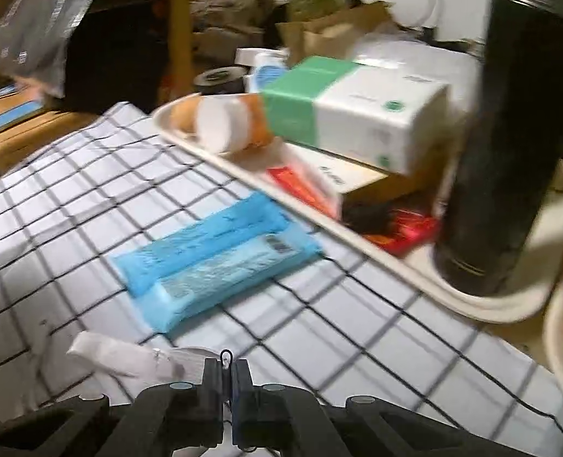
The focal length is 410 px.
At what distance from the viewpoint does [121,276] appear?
10.81 inches

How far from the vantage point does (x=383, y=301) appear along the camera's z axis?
258 mm

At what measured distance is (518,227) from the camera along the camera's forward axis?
225mm

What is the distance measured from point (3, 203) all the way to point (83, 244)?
0.468ft

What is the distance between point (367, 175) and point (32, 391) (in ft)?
0.891

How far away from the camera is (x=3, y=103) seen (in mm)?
665

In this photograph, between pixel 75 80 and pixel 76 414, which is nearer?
pixel 76 414

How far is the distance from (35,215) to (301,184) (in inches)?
9.56

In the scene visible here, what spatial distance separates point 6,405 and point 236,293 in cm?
16.5

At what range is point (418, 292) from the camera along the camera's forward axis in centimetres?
26.3

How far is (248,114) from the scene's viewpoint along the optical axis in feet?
1.155

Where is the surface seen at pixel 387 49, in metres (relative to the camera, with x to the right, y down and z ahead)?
(0.118, -0.193, 0.405)

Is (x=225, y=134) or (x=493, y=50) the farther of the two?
(x=225, y=134)

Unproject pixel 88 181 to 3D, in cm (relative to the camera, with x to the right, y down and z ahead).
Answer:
(-18.6, -4.9, 37.0)

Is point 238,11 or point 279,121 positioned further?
point 238,11

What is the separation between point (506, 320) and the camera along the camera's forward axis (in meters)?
0.225

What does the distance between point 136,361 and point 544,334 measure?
25.5cm

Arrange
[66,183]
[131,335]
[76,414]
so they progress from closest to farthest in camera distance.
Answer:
[76,414]
[131,335]
[66,183]

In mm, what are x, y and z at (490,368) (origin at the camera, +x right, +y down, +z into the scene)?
(129, 79, 215)

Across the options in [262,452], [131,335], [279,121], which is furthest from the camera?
[279,121]

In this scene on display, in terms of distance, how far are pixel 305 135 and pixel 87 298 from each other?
208mm

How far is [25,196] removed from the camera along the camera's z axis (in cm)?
35.8

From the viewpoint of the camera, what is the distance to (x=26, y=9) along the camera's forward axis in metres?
0.625
